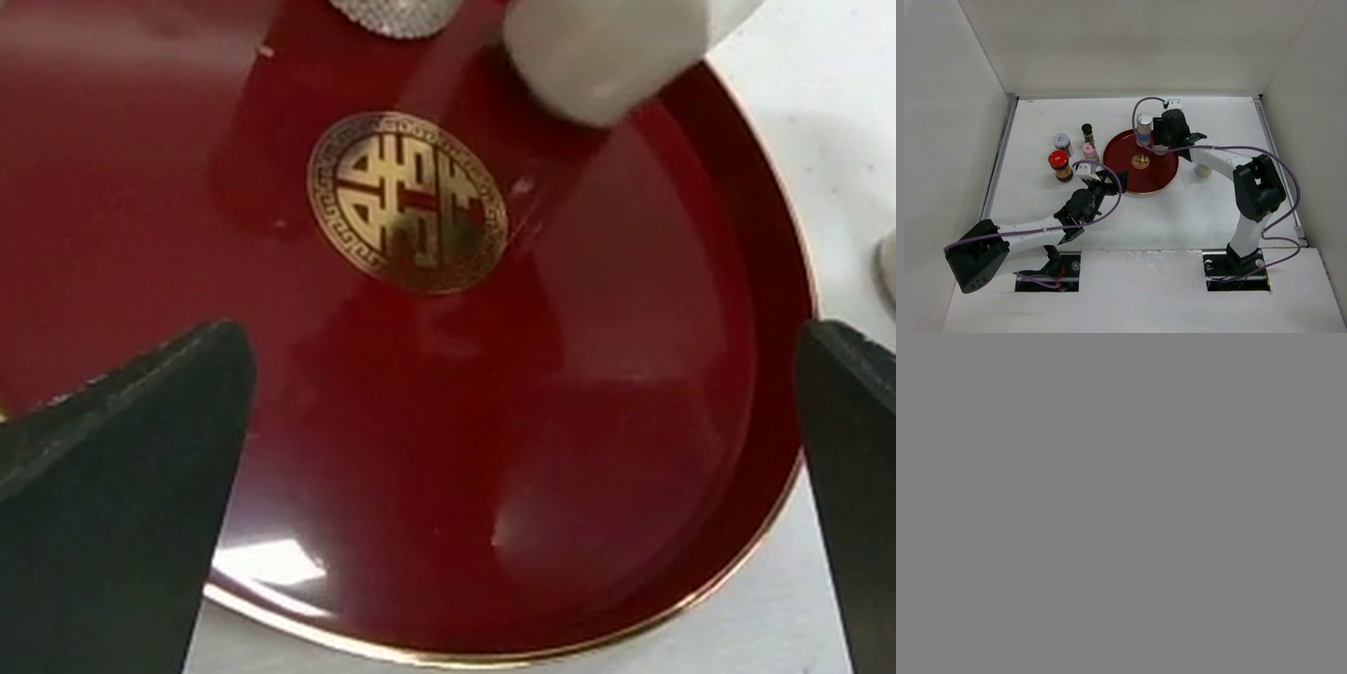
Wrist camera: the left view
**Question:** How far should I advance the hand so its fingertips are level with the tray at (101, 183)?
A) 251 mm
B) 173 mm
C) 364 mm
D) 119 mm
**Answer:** D) 119 mm

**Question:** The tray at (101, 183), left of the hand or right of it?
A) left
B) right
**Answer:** A) left

